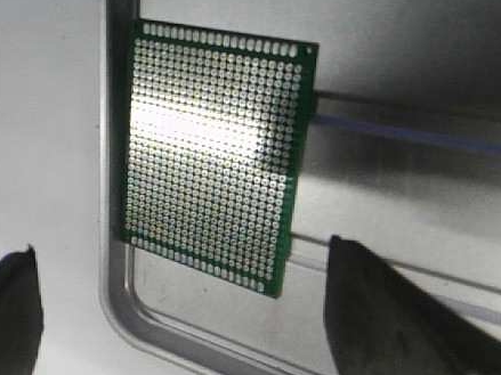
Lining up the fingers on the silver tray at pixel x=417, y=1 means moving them 0.056 m to the right and 0.053 m up.
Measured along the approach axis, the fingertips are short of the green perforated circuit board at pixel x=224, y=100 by 0.064 m.
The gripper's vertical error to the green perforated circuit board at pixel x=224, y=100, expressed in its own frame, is 0.021 m up.
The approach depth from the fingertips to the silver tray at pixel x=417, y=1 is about 0.043 m.
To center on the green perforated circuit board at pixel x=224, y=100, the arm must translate right.
